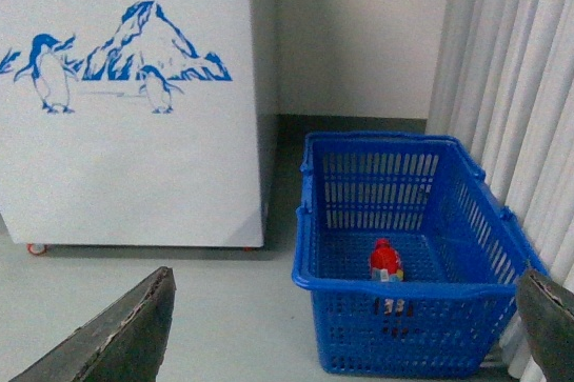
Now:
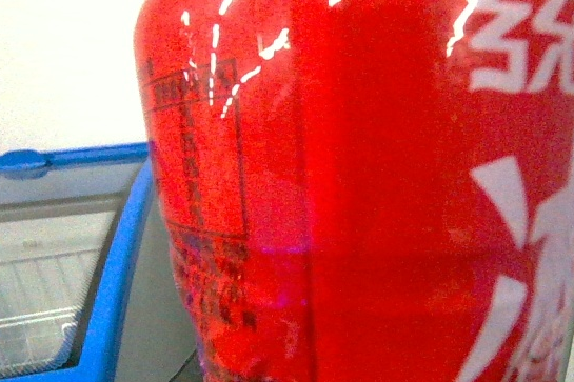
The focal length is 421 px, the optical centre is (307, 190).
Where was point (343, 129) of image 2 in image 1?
out of view
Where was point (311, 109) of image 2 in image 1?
out of view
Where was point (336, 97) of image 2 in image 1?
out of view
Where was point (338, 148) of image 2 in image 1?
out of view
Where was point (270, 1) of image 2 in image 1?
out of view
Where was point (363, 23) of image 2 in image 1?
out of view
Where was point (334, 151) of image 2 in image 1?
out of view
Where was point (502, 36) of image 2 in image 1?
out of view
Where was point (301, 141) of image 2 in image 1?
out of view
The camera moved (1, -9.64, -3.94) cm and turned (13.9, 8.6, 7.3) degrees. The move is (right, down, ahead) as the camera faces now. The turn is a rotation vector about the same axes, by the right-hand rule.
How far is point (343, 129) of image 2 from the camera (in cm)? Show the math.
In image 1: out of view, so can't triangulate
Estimated depth ≈ 7.7 cm
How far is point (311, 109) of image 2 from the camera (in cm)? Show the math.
In image 1: out of view, so can't triangulate
Estimated depth ≈ 7.8 cm
